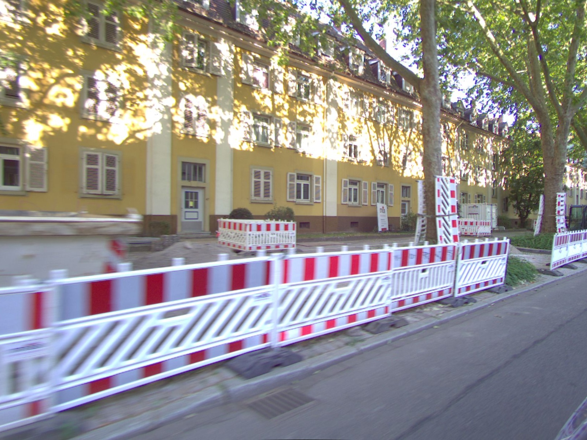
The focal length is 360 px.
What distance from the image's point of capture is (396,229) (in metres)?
26.1

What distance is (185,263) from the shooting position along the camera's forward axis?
518 centimetres

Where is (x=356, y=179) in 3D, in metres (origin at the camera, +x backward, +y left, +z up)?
(-24.78, -4.33, 2.68)

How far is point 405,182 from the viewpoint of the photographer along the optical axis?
91.9 ft

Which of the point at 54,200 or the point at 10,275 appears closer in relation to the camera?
the point at 10,275

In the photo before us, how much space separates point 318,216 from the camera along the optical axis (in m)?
22.3

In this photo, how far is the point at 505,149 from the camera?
38.9m

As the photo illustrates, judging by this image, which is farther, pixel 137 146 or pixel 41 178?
pixel 137 146

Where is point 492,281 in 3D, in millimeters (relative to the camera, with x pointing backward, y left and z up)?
(-7349, -4085, -1206)

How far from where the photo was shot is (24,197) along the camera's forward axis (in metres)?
13.4

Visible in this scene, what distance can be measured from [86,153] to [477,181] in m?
35.0

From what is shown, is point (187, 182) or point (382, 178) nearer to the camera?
point (187, 182)

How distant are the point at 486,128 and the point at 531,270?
107ft

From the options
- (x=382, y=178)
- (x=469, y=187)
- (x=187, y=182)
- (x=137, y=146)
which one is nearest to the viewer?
(x=137, y=146)

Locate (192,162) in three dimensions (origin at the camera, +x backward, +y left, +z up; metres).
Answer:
(-17.38, 4.80, 2.60)

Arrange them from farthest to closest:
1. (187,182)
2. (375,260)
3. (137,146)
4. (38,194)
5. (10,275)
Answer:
1. (187,182)
2. (137,146)
3. (38,194)
4. (375,260)
5. (10,275)

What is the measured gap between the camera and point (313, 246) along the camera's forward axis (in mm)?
15266

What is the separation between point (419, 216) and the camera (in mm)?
9876

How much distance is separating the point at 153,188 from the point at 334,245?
823cm

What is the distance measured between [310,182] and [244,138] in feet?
16.7

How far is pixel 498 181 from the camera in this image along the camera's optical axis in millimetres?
39794

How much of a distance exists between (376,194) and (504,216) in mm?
18538

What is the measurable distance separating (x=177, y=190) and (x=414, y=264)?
13355 millimetres
